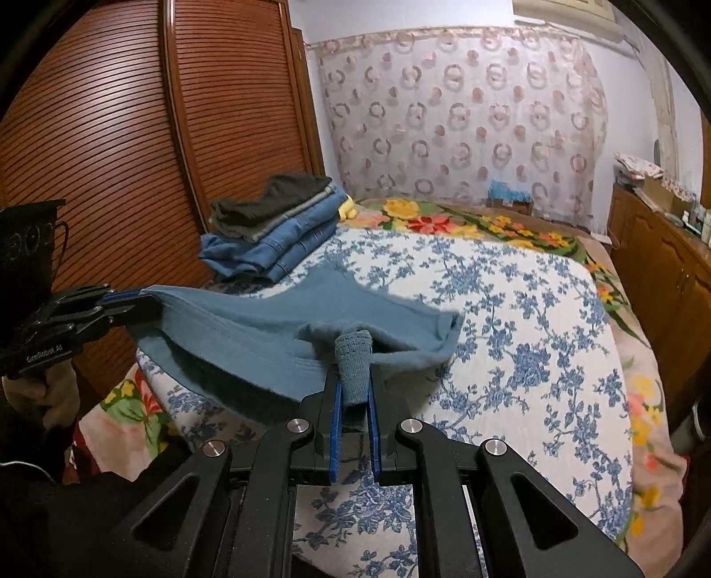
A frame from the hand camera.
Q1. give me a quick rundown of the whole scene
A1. Two black grippers are at a blue-grey cloth spread over a white sheet with a blue floral print, with a colourful flowered cover underneath. A stack of folded clothes in dark green and blue sits by the slatted wooden doors on the left. A patterned sheer curtain hangs at the back, and a wooden cabinet with items on top is on the right.

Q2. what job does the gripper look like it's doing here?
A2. handling or folding a garment

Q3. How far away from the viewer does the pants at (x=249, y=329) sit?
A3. 15.6 centimetres.

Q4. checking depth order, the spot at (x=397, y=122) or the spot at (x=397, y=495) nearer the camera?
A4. The spot at (x=397, y=495).

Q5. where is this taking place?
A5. a bedroom, on a bed

